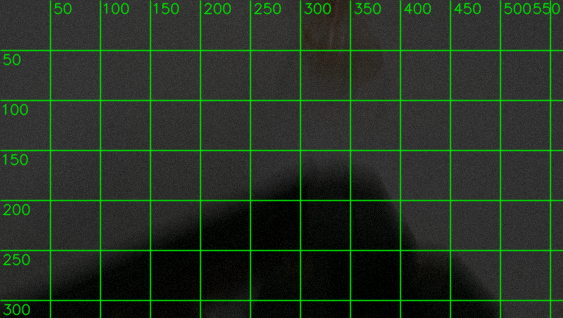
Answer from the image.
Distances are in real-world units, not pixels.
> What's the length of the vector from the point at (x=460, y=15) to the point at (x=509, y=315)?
125 millimetres
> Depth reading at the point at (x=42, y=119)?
128 millimetres
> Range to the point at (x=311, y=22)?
148 millimetres
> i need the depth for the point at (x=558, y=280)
113 millimetres
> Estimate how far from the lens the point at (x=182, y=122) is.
131 millimetres
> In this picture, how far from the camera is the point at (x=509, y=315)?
107 millimetres
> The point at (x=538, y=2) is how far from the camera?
180 millimetres
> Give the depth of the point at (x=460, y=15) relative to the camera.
170 millimetres
